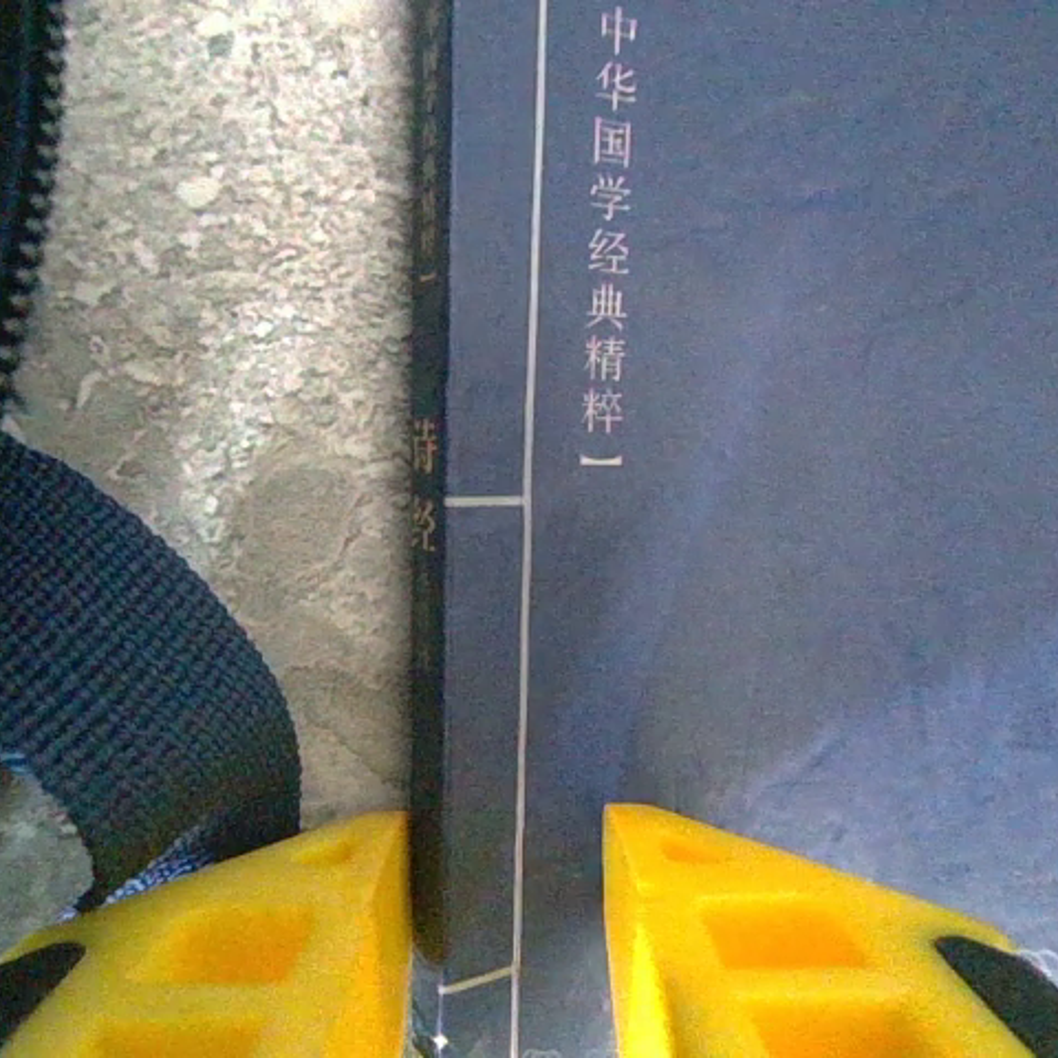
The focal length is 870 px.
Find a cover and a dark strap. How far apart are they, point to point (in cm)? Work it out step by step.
Cover: at (832, 441), depth ~ 10.4 cm
Dark strap: at (104, 662), depth ~ 7.0 cm
Offset in the image plane ~ 7.6 cm
Depth offset = 10.4 - 7.0 = 3.4 cm
Straight-line distance = sqrt(offset in the image plane**2 + depth offset**2) = sqrt(7.6**2 + 3.4**2) = 8.3 cm
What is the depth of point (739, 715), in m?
0.102
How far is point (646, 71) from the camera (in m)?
0.086
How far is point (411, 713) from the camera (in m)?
0.093
